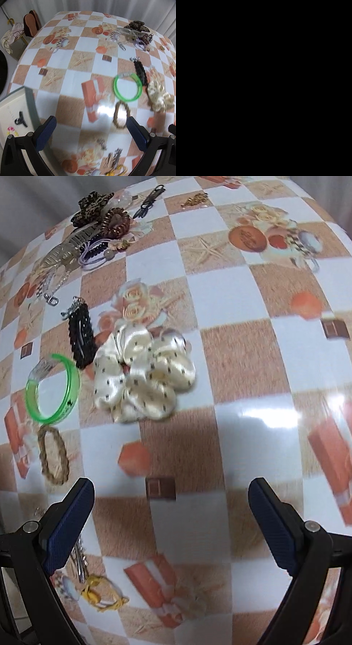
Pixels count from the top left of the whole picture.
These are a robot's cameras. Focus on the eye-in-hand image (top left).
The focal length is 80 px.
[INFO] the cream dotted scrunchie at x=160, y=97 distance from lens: 5.8 inches
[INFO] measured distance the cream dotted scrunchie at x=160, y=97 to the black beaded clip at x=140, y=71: 3.5 inches
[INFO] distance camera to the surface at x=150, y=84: 7.3 inches
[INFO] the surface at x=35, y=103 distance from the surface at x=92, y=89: 5.8 inches
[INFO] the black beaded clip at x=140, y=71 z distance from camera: 7.7 inches
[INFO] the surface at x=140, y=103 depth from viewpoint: 7.1 inches
